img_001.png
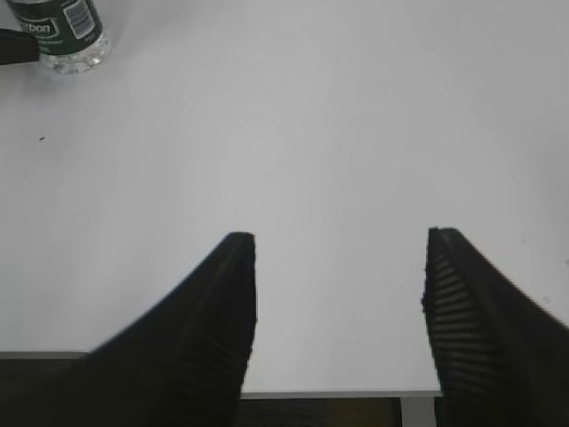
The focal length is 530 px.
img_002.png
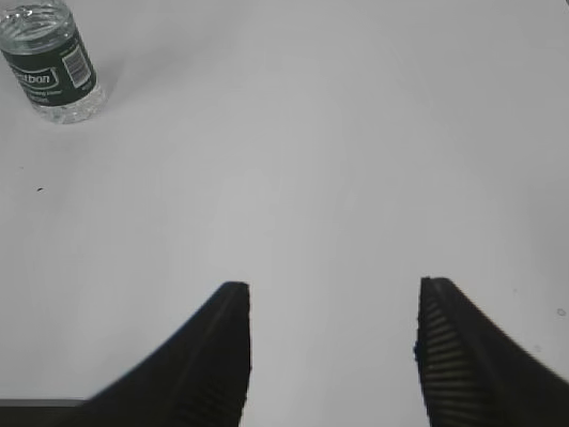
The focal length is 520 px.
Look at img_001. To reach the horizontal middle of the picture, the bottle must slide right.
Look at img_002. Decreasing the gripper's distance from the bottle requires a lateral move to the left.
